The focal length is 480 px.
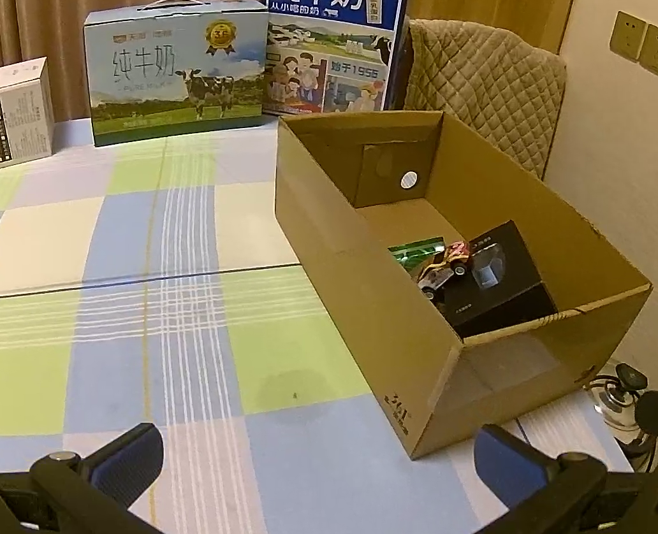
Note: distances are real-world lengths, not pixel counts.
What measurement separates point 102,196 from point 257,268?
0.251 m

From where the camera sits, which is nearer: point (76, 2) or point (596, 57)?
point (596, 57)

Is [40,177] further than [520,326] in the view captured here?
Yes

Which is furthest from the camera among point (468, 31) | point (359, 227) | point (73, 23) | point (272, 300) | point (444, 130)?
point (73, 23)

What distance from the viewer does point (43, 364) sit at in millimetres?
360

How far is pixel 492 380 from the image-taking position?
29.3 centimetres

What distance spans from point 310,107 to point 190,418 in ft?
1.919

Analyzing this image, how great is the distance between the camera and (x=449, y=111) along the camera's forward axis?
869 mm

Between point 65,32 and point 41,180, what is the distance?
1063mm

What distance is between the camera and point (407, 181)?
0.602m

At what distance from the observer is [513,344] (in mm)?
274

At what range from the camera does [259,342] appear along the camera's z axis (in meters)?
0.412

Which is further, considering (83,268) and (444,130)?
(444,130)

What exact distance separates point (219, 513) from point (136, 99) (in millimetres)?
597

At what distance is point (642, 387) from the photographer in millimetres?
560

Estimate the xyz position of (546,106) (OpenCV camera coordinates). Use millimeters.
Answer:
(477, -366, 938)

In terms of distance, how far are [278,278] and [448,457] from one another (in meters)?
0.243

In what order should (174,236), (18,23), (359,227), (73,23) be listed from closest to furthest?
(359,227) < (174,236) < (18,23) < (73,23)

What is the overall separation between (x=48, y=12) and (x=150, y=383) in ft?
4.865

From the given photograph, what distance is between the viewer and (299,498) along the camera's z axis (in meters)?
0.301

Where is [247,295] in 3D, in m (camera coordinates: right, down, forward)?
(-0.079, 0.027, 0.457)

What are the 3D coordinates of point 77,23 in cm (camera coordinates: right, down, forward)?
(-81.4, -82.8, 126.6)

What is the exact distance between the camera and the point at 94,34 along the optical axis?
557mm
